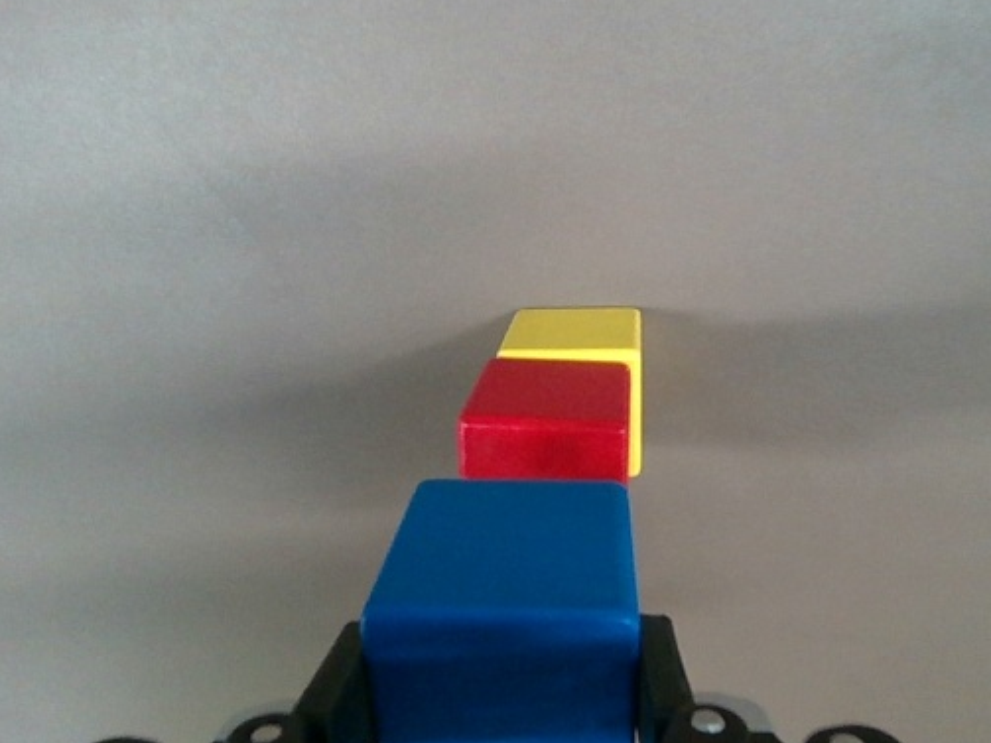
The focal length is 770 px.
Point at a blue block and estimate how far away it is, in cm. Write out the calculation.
Position in the image: (501, 617)
Endpoints: (365, 649), (637, 649)
Size in the image = 637 - 365 = 272 px
Actual size: about 4.7 cm
Depth = focal length * actual size / size in the image = 770 * 4.7 / 272 = 13.3 cm
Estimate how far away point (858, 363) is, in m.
0.30
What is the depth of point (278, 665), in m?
0.39
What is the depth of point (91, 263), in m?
0.32
